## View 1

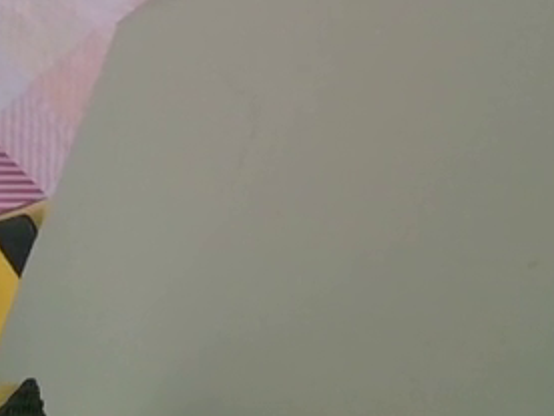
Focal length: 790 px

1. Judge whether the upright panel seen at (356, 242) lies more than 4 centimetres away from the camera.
Yes
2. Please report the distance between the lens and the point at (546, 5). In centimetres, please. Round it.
8 centimetres
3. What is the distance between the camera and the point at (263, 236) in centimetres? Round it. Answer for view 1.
11 centimetres
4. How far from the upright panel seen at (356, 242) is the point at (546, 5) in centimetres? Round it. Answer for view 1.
3 centimetres
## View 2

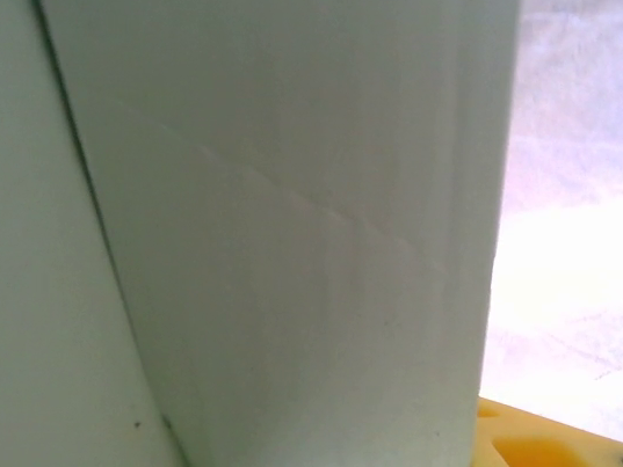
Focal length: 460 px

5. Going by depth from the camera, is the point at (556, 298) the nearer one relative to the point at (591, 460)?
No
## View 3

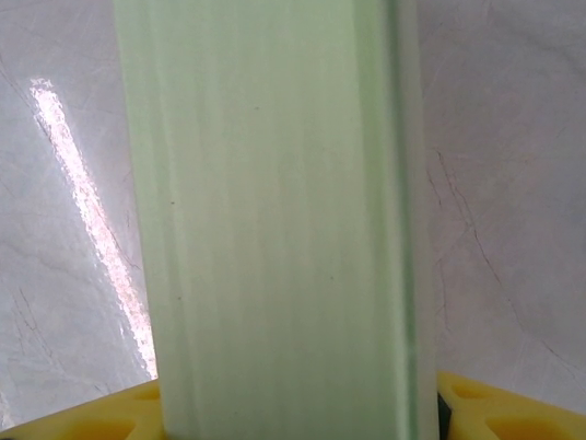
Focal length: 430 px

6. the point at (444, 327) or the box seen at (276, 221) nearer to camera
The box seen at (276, 221)
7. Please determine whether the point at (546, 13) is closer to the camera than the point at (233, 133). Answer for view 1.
Yes
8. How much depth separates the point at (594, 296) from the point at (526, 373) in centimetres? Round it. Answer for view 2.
3 centimetres
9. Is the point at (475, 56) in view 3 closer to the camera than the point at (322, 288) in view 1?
No
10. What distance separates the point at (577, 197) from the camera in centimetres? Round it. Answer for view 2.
14 centimetres
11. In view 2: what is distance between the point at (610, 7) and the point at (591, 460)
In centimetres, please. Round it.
11 centimetres
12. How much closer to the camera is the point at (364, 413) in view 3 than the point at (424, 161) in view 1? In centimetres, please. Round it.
3 centimetres
